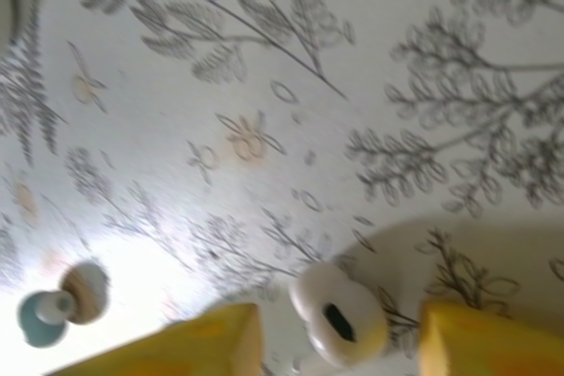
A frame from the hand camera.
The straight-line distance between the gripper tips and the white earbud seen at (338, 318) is 0.3 centimetres.
